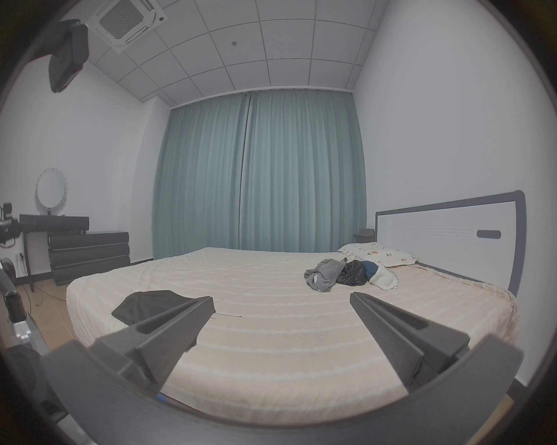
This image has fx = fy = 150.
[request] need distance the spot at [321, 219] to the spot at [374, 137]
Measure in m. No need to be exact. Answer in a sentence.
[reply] I get 1.2m.
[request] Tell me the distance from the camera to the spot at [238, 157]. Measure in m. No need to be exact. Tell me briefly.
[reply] Maybe 2.0m.
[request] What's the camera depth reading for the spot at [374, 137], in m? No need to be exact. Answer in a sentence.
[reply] The spot at [374, 137] sits about 1.5m away.
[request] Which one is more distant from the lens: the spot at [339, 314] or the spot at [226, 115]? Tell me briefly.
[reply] the spot at [226, 115]
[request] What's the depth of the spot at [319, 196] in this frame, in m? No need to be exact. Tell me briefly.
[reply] 1.9m or so.
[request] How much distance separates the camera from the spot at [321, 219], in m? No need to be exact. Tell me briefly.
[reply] 1.9m.
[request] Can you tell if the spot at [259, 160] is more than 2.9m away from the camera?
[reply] no
